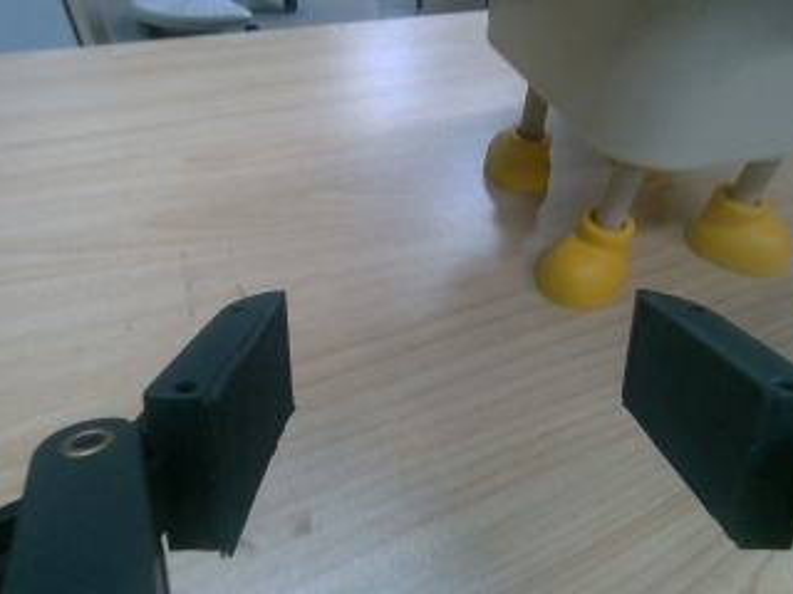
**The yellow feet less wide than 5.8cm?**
Yes

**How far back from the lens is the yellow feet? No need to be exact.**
About 23cm

